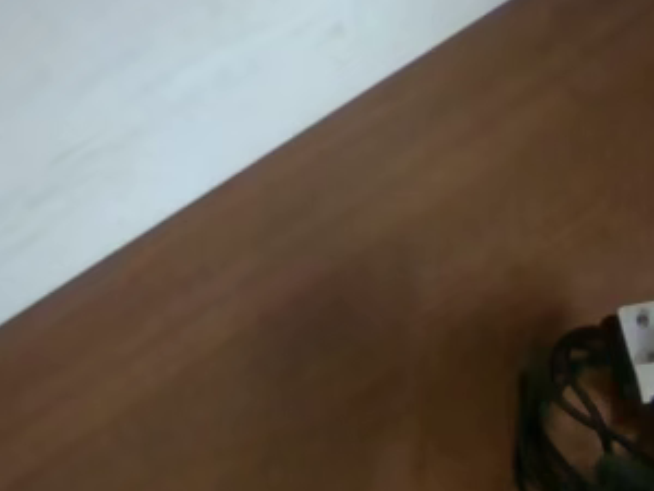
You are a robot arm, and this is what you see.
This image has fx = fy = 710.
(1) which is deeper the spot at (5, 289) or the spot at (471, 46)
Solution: the spot at (471, 46)
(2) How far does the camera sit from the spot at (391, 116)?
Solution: 714 mm
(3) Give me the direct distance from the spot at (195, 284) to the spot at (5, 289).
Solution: 179 mm
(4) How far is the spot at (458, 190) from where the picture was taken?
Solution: 661 mm
